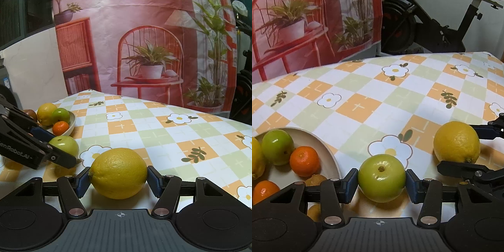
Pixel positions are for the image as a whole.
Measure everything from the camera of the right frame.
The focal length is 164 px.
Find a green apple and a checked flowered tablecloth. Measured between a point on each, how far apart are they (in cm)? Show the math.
Green apple: pixel (381, 178), depth ~ 13.3 cm
Checked flowered tablecloth: pixel (362, 108), depth ~ 26.1 cm
Difference in the image plane ~ 8.4 cm
Depth difference = 26.1 - 13.3 = 12.8 cm
Distance = sqrt(difference in the image plane**2 + depth difference**2) = sqrt(8.4**2 + 12.8**2) = 15.3 cm
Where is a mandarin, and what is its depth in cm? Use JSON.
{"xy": [304, 161], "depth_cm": 16.8}
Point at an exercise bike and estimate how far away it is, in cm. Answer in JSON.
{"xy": [438, 29], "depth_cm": 82.6}
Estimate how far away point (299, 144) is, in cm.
19.8
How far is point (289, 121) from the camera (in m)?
0.246
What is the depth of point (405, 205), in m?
0.167
